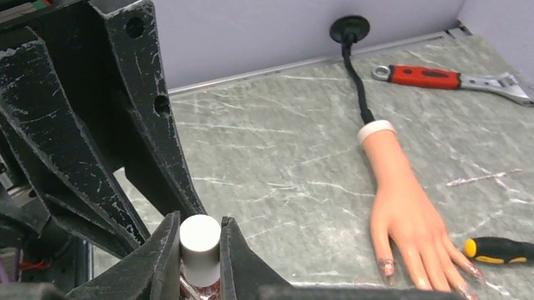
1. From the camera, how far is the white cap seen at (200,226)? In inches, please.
It's roughly 5.3 in from the lens.
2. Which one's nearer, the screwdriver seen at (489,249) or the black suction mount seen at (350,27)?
The screwdriver is closer to the camera.
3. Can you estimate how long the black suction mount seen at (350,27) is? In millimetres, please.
It's 66 mm long.
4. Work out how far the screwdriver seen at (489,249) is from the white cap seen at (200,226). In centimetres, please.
My estimate is 42.5 cm.
